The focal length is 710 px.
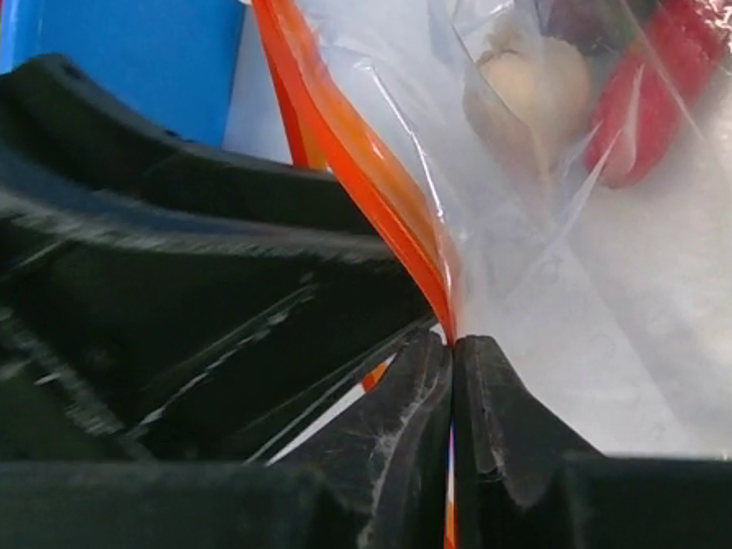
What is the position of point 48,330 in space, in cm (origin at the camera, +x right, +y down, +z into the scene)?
(-6.3, 1.1, 15.3)

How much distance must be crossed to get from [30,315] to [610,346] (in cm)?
19.0

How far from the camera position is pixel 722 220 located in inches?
8.93

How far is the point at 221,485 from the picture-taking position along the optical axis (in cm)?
3.5

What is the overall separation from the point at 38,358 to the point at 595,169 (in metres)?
0.181

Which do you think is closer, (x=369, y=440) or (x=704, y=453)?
(x=369, y=440)

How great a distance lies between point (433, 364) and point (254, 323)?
2.26 inches

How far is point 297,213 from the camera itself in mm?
210

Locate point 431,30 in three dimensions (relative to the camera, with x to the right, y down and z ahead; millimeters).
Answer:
(27, -98, 280)

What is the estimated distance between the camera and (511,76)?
0.245 metres

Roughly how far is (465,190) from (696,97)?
0.287ft

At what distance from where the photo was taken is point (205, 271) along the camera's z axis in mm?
157

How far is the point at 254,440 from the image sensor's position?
0.168 meters

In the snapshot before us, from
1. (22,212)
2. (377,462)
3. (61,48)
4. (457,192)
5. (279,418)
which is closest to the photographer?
(377,462)

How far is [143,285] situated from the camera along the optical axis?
15.5cm

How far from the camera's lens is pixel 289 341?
0.545 feet

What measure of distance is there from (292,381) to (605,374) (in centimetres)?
13.9

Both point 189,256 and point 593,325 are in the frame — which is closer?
point 189,256

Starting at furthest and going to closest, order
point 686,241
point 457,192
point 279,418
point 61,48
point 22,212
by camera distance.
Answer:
point 61,48 > point 457,192 > point 686,241 > point 279,418 > point 22,212

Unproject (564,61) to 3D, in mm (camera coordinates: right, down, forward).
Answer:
(69, -74, 237)

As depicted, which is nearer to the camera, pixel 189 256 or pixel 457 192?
pixel 189 256

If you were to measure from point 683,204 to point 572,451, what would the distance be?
0.586 feet

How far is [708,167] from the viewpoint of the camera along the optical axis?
0.224 metres
